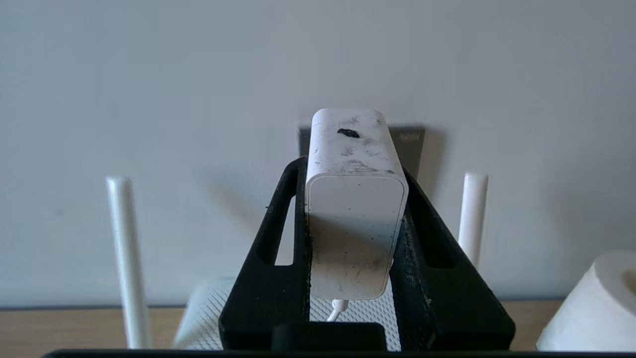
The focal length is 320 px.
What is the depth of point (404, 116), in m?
0.243
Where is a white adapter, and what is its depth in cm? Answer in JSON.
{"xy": [356, 185], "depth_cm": 9.2}
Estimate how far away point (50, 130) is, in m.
0.235
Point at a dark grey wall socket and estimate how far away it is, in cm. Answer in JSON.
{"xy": [407, 134], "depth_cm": 23.5}
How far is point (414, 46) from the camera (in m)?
0.220
